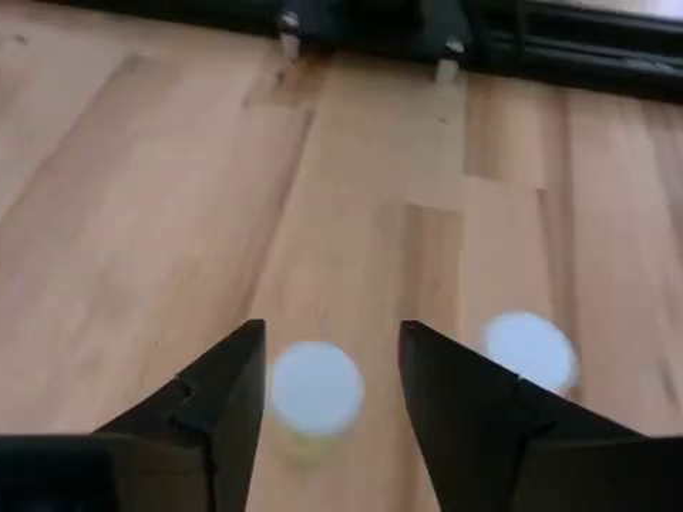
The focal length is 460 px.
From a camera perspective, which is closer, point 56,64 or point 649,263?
point 649,263

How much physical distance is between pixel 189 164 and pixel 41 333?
11.7 cm

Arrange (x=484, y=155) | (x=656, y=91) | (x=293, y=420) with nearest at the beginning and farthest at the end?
1. (x=293, y=420)
2. (x=484, y=155)
3. (x=656, y=91)

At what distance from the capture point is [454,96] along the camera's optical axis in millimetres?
311

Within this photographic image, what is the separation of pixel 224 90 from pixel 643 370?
273 mm

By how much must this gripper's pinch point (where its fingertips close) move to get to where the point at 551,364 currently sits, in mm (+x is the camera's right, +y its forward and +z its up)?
(62, 31, -13)

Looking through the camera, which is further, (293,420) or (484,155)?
(484,155)

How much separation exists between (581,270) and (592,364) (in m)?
0.051

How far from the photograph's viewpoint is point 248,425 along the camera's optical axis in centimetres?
8.1

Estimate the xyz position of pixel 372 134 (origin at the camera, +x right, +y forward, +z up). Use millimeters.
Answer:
(18, 282, 74)

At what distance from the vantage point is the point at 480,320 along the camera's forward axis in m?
0.217

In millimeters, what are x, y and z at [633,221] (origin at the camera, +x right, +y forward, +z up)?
(157, 263, 19)

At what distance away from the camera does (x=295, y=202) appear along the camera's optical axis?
24.5 cm

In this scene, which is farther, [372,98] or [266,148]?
[372,98]

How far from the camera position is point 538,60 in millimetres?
321

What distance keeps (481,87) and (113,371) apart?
0.930ft

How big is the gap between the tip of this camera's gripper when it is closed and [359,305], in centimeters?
10.6

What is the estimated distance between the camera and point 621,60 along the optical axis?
32.5 cm

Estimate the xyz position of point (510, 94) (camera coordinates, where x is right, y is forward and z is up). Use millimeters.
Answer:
(111, 318, 108)

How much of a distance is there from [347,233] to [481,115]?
0.133 metres

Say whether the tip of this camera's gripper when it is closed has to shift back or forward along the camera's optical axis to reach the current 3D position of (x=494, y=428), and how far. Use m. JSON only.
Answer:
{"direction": "back", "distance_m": 0.041}

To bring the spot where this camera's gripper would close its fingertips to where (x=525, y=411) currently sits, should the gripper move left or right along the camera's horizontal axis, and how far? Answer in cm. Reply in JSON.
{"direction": "right", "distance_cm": 2.6}

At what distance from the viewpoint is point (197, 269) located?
21.5 cm

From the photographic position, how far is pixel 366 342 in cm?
20.5

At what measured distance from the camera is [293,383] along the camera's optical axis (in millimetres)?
127

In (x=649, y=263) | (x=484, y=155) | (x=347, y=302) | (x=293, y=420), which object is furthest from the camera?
(x=484, y=155)

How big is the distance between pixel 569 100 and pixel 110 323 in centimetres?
31.3
